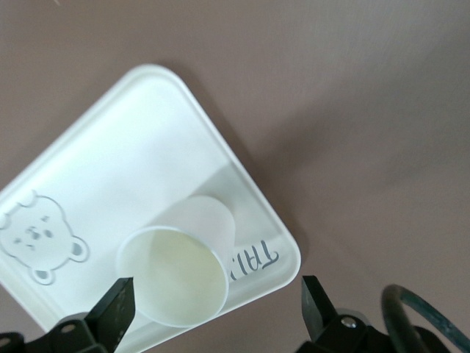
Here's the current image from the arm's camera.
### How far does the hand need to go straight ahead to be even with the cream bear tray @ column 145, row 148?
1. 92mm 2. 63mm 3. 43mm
1.

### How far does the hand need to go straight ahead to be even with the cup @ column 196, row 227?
22mm

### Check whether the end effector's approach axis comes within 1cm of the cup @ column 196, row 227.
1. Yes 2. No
2.

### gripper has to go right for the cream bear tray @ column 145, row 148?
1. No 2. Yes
1.

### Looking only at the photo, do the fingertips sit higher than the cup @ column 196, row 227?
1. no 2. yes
1.

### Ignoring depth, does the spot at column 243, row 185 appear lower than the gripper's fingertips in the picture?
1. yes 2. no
2.

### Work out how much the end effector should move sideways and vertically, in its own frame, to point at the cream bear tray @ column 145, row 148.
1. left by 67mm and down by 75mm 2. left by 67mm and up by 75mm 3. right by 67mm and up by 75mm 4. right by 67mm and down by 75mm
2.

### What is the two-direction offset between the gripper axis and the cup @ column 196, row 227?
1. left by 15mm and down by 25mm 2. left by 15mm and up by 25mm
2.

